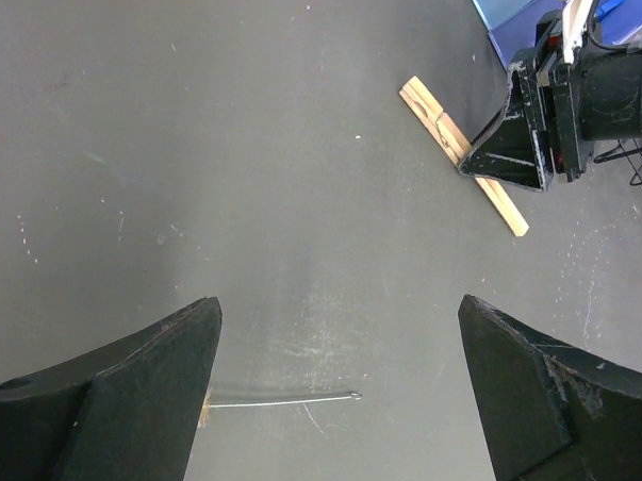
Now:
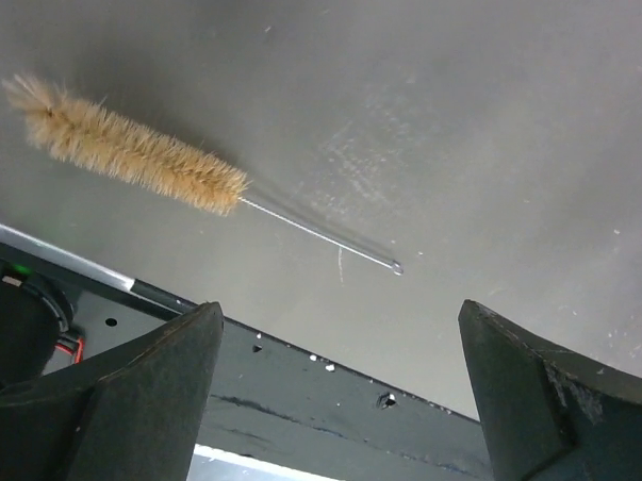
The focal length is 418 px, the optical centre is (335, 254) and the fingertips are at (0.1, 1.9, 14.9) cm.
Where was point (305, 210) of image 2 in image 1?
[261, 391]
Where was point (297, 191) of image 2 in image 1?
[248, 379]
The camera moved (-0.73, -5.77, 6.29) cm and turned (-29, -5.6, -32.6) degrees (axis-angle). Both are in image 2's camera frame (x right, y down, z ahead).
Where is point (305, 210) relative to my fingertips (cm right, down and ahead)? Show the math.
Match in image 1: (261, 391)
Lens distortion: small
Corrected for the turn = (261, 391) rotated by (29, 5.6, 32.6) degrees = (301, 136)
Parallax in y = 136 - 210 = -74 px
Pixels from centre = 136 - 254 = -118 px
Depth = (focal length * move down - pixels from centre * move ahead) / parallax = (418 * (-5.77) - (-118) * 6.29) / (-74) = (-2411.86 - (-742.22)) / (-74) = -1669.64 / (-74) = 22.6 cm
Right of the camera = (x - centre x) * depth / focal length = (305 - 335) * 22.6 / 418 = -1.6 cm
Down from the camera = (y - centre y) * depth / focal length = (210 - 254) * 22.6 / 418 = -2.4 cm
From the fingertips = (right, down, depth) - fingertips = (-1.6, -2.4, 22.6) - (0.1, 1.9, 14.9) = (-1.7, -4.3, 7.7) cm
Between the fingers? no
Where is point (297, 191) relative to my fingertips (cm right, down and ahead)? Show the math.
Match in image 1: (248, 379)
Lens distortion: small
Corrected for the turn = (248, 379) rotated by (29, 5.6, 32.6) degrees = (295, 118)
Parallax in y = 118 - 191 = -73 px
Pixels from centre = 118 - 254 = -136 px
Depth = (focal length * move down - pixels from centre * move ahead) / parallax = (418 * (-5.77) - (-136) * 6.29) / (-73) = (-2411.86 - (-855.44)) / (-73) = -1556.42 / (-73) = 21.3 cm
Right of the camera = (x - centre x) * depth / focal length = (297 - 335) * 21.3 / 418 = -1.9 cm
Down from the camera = (y - centre y) * depth / focal length = (191 - 254) * 21.3 / 418 = -3.2 cm
From the fingertips = (right, down, depth) - fingertips = (-1.9, -3.2, 21.3) - (0.1, 1.9, 14.9) = (-2.0, -5.1, 6.4) cm
Between the fingers? no
